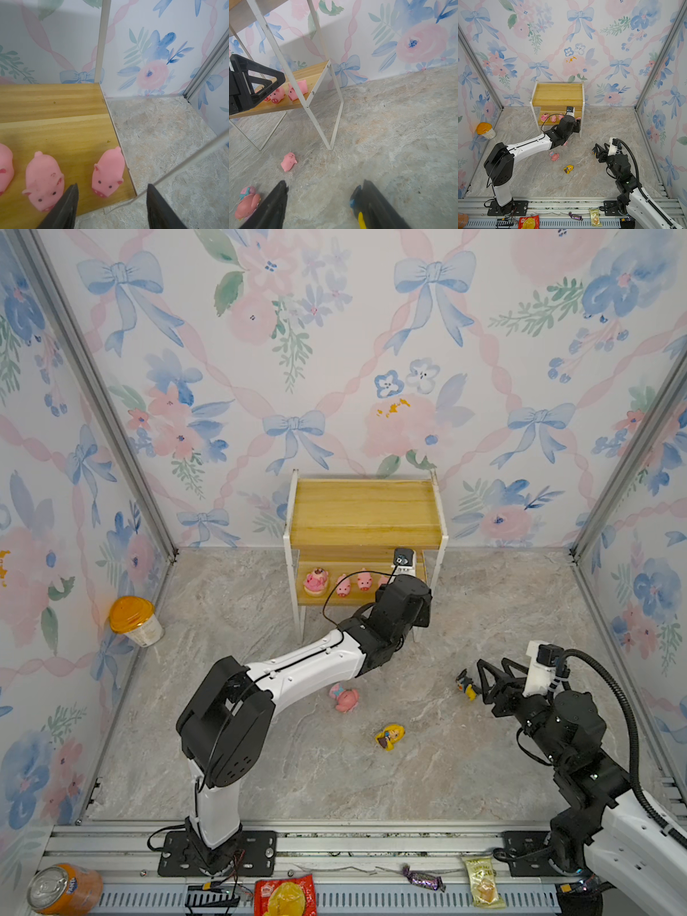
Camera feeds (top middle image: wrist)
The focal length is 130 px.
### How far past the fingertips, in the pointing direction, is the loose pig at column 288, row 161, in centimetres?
Close to 19.7 centimetres.

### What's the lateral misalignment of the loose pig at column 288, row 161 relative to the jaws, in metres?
Close to 0.105 metres to the left.

